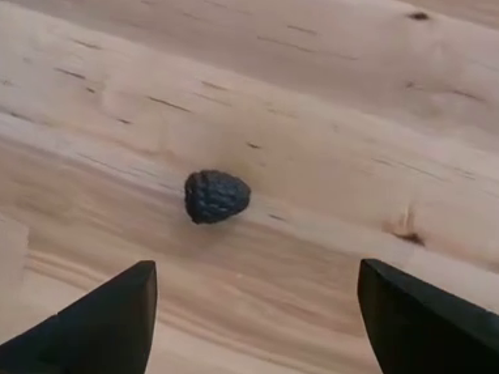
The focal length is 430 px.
does the small dark blackberry seen at (218,192) fall within 4 cm of gripper tips
Return JSON.
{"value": false}

